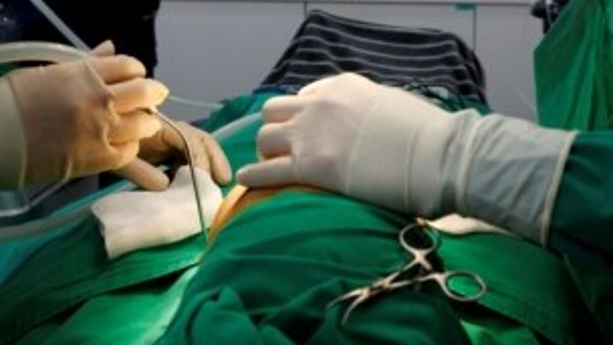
direct distance the clear plastic tube @ 31,224–the white latex glove @ 410,154 - 0.36 m.
